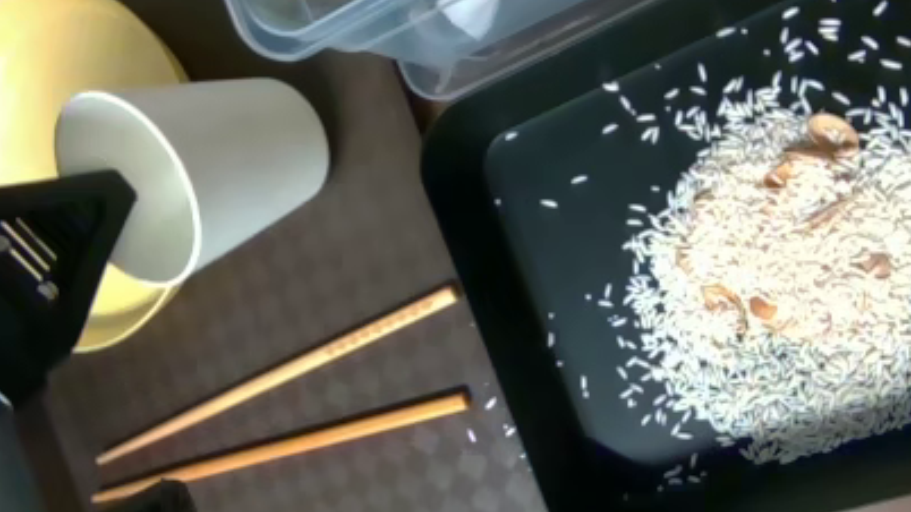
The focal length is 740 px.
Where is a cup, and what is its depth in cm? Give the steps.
Position in the image: (214, 146)
Edges: (154, 86), (244, 239)
Size in pixels = sqrt((244 - 154)^2 + (239 - 86)^2) = 178 px
Real size ≈ 6.4 cm
Depth = focal length * real size / size in pixels = 740 * 6.4 / 178 = 26.6 cm
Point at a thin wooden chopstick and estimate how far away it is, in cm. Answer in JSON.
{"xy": [436, 302], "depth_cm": 32.9}
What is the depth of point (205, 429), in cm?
38.0
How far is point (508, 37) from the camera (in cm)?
30.7
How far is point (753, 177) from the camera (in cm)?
28.3
